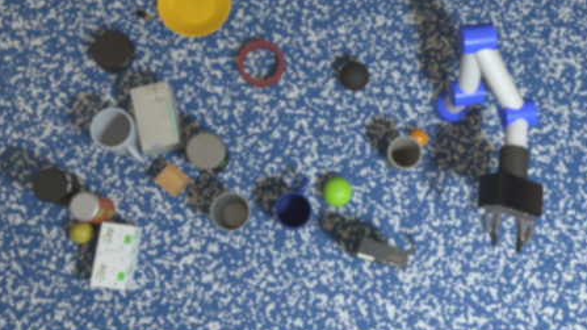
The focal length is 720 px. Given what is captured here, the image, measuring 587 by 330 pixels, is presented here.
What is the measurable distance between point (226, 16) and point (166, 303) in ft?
1.97

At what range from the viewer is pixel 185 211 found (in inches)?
59.08

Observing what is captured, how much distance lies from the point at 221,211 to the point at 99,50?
1.366ft

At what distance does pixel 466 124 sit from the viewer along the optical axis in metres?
1.52

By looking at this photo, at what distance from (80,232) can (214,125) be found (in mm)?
333

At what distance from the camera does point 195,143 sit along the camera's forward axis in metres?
1.41

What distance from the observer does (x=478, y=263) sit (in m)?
1.49

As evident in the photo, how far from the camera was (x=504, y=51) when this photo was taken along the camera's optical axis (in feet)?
5.05

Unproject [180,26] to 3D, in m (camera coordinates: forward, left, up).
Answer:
(1.533, 0.239, 0.294)

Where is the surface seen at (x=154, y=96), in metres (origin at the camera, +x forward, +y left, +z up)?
(1.454, 0.276, 0.137)

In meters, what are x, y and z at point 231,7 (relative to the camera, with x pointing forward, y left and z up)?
(1.551, 0.133, 0.342)

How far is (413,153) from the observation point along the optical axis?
145.9 centimetres

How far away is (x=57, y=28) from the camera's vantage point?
5.072ft

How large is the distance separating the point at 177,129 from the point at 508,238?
0.72m

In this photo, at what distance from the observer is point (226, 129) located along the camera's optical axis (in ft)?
4.99

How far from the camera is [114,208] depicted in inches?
58.79
